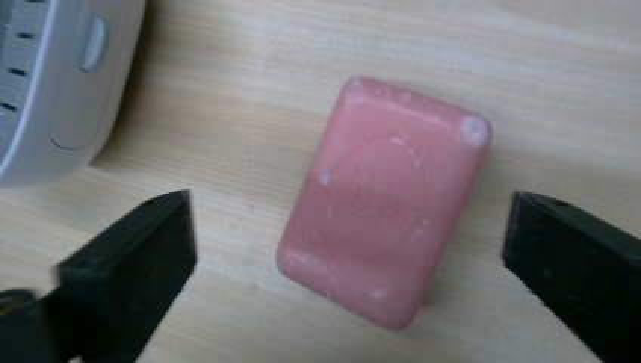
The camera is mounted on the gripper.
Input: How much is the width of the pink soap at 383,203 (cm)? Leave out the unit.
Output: 5.0
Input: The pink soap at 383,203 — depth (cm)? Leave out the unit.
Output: 10.6
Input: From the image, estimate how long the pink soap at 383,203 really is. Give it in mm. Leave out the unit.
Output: 74
